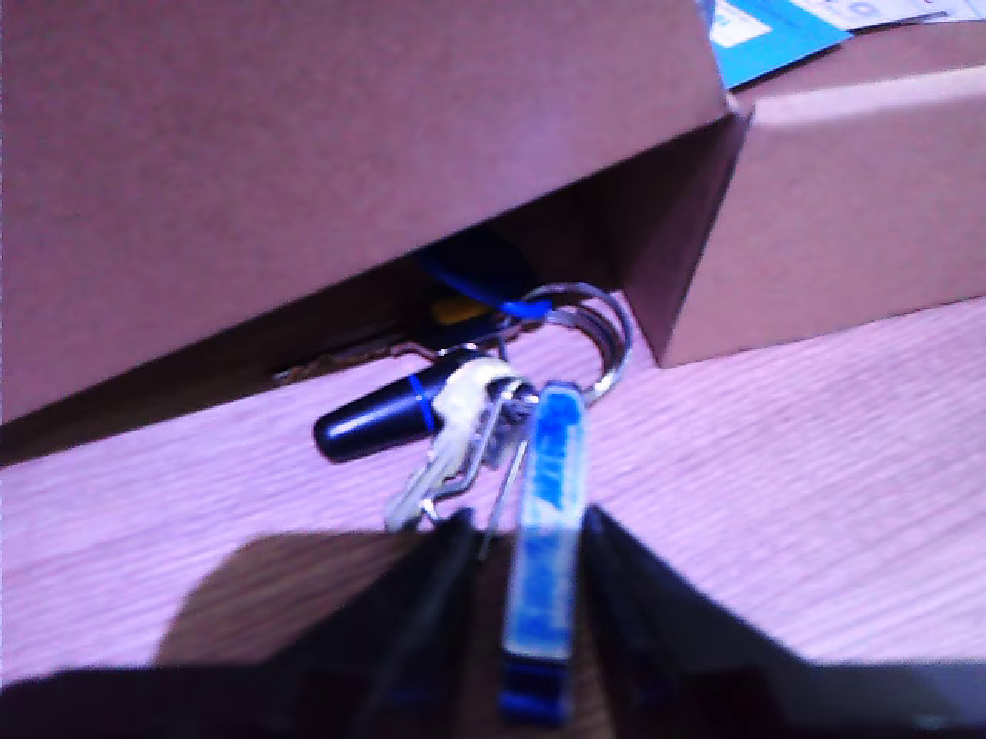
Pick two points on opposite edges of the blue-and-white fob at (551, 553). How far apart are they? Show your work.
Actual span ≈ 1.1 cm
Opposite edges: (514, 550), (576, 555)
Apparent span = √((576 - 514)² + (555 - 550)²) = 62 px
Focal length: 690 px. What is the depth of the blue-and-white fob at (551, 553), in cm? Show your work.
Depth = focal length × actual span / apparent span = 690 × 1.1 / 62 = 12.2 cm
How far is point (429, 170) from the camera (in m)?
0.103
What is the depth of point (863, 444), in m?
0.154
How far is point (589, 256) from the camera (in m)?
0.182
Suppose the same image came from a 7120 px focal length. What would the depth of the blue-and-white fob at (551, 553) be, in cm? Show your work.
Depth = focal length × actual span / apparent span = 7120 × 1.1 / 62 = 126.3 cm
